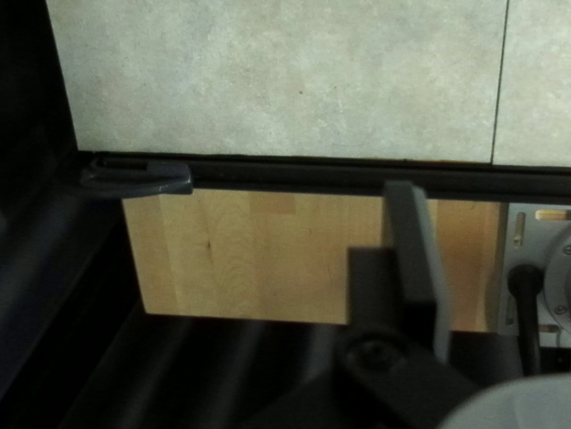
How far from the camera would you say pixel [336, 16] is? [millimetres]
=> ~490 millimetres.
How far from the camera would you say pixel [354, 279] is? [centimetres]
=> ~12.8 centimetres.
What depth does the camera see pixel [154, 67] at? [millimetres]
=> ~530 millimetres.
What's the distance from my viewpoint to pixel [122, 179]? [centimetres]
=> ~55.0 centimetres.
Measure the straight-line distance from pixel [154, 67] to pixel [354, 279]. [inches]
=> ~16.9 inches.
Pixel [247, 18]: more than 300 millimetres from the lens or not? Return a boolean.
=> True
